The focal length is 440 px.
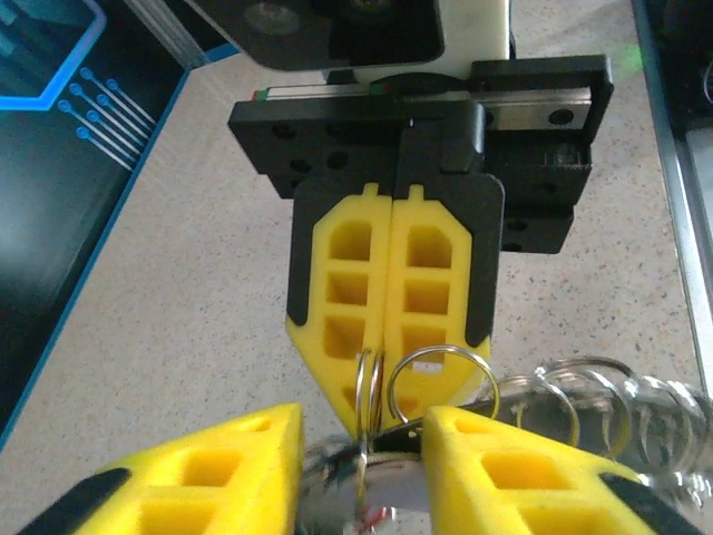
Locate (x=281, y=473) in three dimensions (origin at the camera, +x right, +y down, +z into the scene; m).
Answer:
(-0.012, 0.033, 0.070)

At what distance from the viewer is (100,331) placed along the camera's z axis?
55.5 cm

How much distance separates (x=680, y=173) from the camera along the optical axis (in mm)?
332

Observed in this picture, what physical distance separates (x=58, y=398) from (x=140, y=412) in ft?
0.51

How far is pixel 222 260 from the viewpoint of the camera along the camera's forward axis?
0.52 meters

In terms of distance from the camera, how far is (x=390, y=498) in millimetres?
96

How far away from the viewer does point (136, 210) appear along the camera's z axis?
66.5 cm

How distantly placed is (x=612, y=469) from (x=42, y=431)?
0.63 m

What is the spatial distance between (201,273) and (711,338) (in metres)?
0.48

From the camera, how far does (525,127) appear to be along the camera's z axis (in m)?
0.12

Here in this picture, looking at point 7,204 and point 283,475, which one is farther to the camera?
point 7,204

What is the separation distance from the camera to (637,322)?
0.29 meters

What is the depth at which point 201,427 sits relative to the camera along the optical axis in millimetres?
412

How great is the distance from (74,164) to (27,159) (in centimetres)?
6.4

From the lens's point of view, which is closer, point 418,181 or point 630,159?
point 418,181

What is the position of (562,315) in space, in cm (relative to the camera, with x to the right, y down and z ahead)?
(15.2, 3.6, 31.9)

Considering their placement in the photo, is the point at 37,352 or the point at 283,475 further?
the point at 37,352
